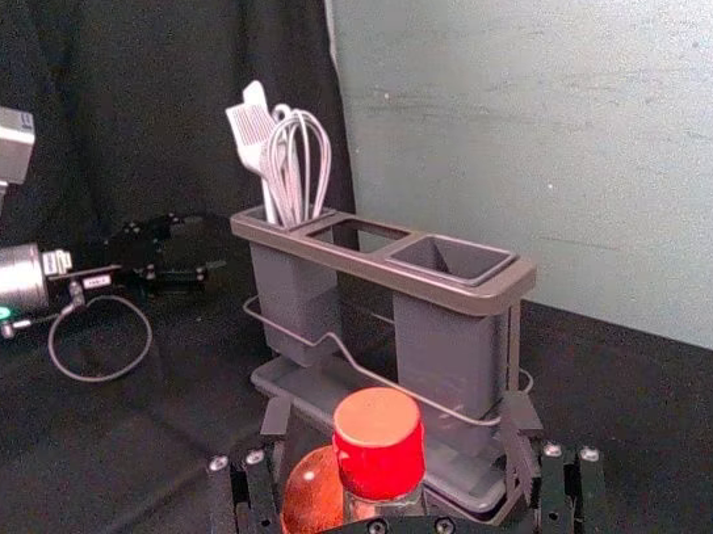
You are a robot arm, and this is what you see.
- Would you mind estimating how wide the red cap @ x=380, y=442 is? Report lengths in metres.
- 0.029 m
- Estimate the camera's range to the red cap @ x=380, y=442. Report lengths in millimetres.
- 154 mm
